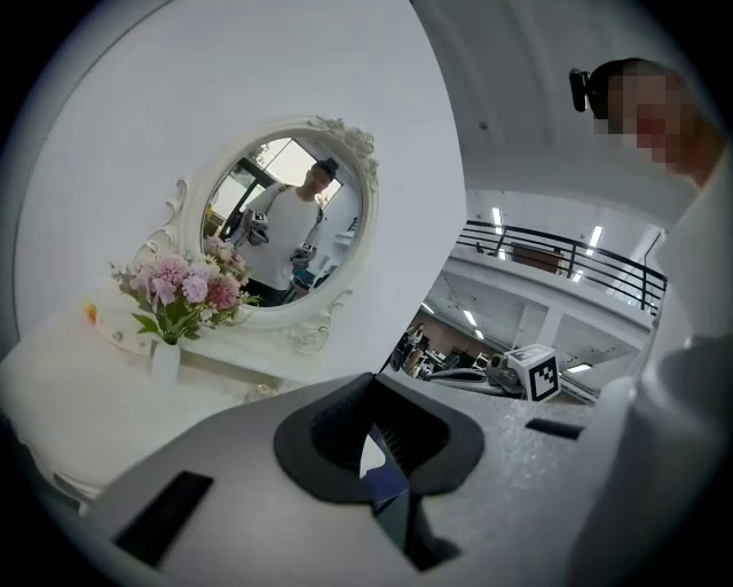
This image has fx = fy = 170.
### What's the distance from my viewpoint to the spot at pixel (x=424, y=134), in cm?
~55.9 cm.

### Tell me how far it is between the spot at pixel (x=297, y=326) and the spot at pixel (x=416, y=171). Report lengths in cm.
~73.4 cm.

### Is the spot at pixel (x=236, y=354) further back in the scene than the spot at pixel (x=297, y=326)? Answer yes or no.
No.

### What's the distance from my viewpoint to the spot at pixel (x=385, y=178), in cm?
~51.9 cm.

